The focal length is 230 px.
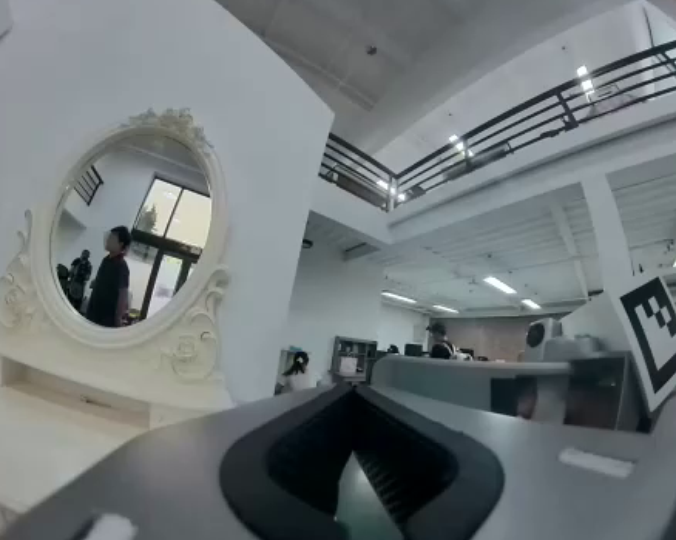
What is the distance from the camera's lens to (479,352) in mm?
4811

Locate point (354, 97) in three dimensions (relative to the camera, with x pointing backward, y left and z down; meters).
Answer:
(-3.751, -0.265, -3.200)

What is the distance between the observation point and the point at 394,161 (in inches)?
159.78

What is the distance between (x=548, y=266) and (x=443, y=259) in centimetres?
213.1

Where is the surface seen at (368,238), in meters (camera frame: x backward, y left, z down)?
(-3.420, -0.445, -0.474)

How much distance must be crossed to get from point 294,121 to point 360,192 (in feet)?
9.395

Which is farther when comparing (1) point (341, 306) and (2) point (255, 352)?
(1) point (341, 306)

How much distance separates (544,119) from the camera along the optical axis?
2.303m

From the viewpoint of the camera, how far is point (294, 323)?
3804 mm

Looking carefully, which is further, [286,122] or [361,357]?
[361,357]

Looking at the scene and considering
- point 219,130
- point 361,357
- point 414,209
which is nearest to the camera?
point 219,130

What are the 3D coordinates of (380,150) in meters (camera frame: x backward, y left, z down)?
(-3.964, -0.760, -2.208)

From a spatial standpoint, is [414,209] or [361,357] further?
[361,357]

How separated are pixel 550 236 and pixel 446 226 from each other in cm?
178.9

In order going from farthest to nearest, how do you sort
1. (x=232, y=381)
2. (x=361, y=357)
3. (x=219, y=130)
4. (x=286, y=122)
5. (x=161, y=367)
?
(x=361, y=357), (x=286, y=122), (x=219, y=130), (x=232, y=381), (x=161, y=367)

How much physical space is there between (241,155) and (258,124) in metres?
0.176

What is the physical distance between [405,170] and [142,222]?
4.121 meters

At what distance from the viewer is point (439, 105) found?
10.222 feet

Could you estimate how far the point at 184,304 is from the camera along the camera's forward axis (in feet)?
1.829

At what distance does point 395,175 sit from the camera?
399.8cm

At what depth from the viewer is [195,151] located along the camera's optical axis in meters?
0.641

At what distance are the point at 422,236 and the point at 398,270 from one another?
64.86 inches

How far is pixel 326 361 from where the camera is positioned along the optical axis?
393.1 cm
